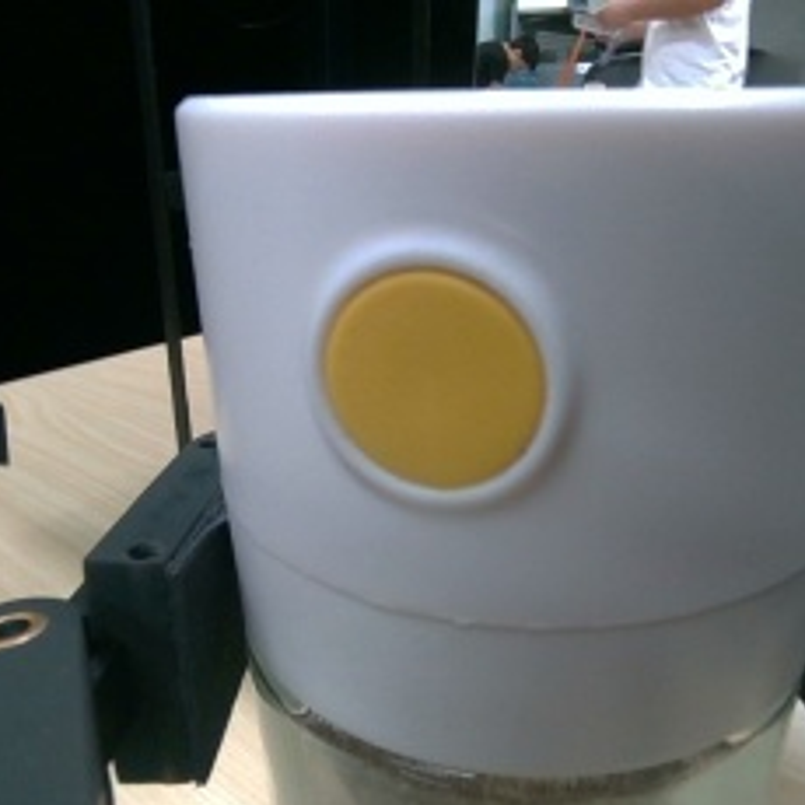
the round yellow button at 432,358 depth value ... 5 centimeters
